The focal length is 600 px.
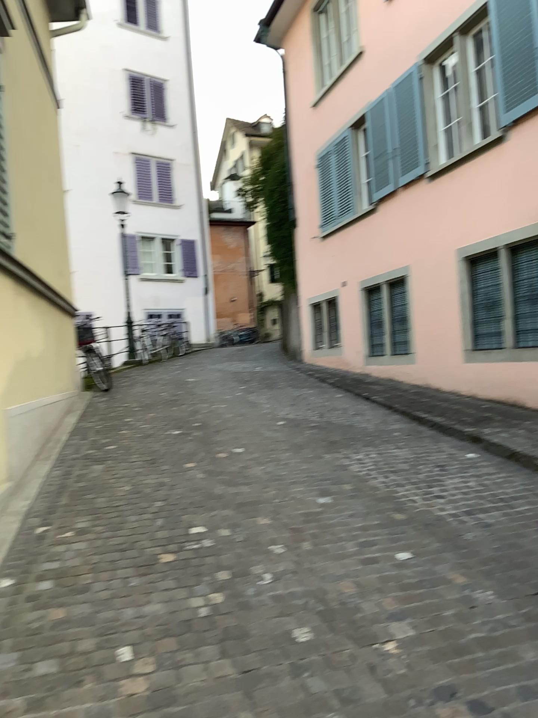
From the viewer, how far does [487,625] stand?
2.57 metres

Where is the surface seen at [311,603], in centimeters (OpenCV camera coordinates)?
(19, 113, 276)

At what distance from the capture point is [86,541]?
11.3ft

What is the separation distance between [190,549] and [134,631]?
0.81 metres

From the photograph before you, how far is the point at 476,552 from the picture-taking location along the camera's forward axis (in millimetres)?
3244

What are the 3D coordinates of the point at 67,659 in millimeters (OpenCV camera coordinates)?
(-799, 1190, 2365)

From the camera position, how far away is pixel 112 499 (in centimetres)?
413

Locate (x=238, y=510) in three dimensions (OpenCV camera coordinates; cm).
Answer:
(-21, 100, 391)

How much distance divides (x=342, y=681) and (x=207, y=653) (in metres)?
0.54

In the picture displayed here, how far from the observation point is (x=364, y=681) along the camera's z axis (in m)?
2.21

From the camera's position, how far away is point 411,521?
12.0 ft

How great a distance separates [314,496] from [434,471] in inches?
43.4

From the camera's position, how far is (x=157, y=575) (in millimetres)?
3043

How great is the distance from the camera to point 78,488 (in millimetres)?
4332

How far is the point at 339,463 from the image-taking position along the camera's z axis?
16.3 ft
